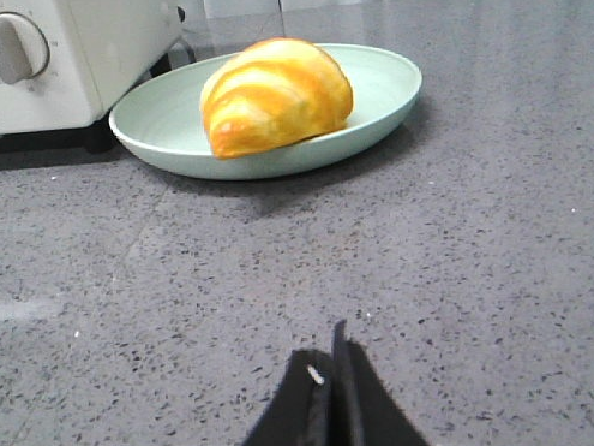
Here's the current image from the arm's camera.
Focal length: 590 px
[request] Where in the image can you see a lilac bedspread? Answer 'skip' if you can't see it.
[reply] skip
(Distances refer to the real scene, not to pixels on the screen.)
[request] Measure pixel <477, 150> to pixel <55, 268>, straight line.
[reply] Around 22.8cm
